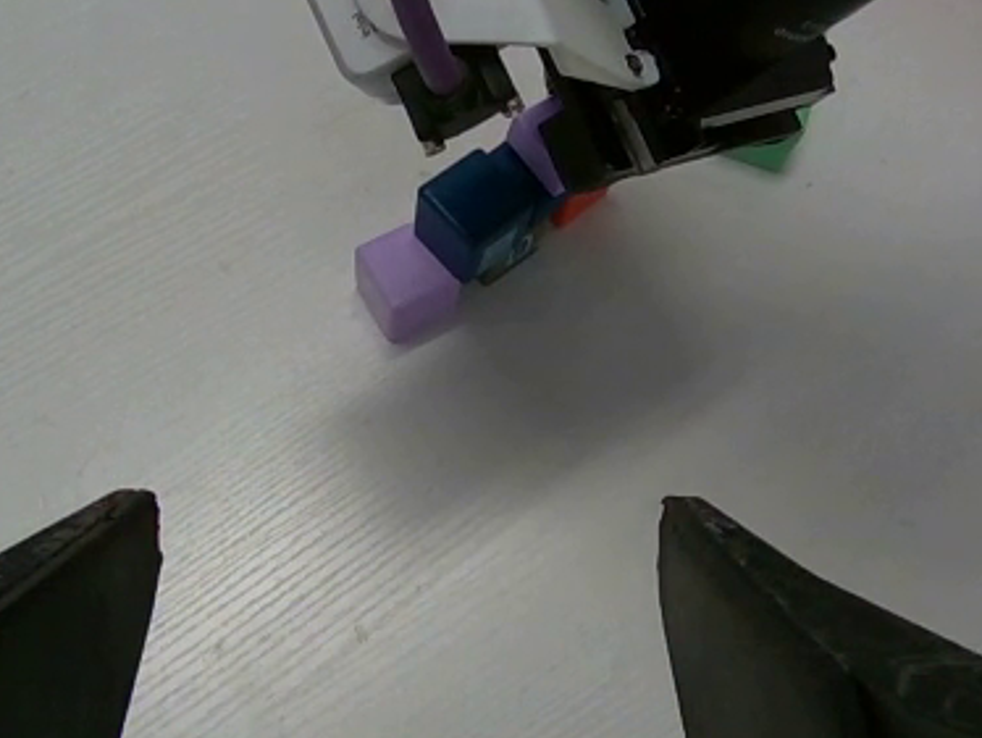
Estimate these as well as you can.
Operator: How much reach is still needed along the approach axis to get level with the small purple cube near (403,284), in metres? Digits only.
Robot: 0.188
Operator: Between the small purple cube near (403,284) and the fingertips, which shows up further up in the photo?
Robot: the small purple cube near (403,284)
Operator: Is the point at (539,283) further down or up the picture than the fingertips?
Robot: up
